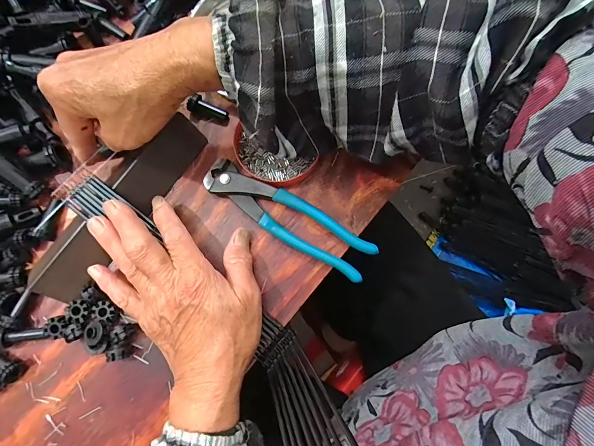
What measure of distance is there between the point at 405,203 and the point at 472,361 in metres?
0.942

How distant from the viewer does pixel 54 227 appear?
302 millimetres

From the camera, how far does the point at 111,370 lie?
0.278 m

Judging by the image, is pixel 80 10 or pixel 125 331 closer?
pixel 125 331

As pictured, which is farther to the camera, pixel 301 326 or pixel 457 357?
pixel 301 326

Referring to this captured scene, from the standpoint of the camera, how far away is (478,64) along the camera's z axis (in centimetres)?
16.9

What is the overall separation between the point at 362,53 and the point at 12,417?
1.288 feet

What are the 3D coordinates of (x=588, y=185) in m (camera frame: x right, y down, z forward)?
(0.130, -0.017, 0.146)

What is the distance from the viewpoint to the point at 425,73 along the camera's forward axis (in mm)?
184

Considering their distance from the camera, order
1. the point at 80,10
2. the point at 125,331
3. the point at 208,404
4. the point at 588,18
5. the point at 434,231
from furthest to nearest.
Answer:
the point at 434,231
the point at 80,10
the point at 125,331
the point at 208,404
the point at 588,18

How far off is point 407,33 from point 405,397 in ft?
0.825

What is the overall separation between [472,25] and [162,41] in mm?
183

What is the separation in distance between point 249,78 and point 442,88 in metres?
0.111

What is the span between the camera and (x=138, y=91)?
0.208 metres

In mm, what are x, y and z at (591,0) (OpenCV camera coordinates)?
(140, -106, 155)

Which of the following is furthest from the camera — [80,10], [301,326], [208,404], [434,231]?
[434,231]

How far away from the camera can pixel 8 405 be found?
276 mm

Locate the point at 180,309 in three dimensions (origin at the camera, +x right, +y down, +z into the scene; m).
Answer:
(-0.087, 0.064, 0.243)

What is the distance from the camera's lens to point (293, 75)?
0.207 meters

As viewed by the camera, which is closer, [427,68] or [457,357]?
[427,68]

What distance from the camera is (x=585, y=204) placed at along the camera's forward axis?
15.0 cm

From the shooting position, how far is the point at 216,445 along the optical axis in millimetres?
220

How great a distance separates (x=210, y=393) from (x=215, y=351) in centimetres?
2.8
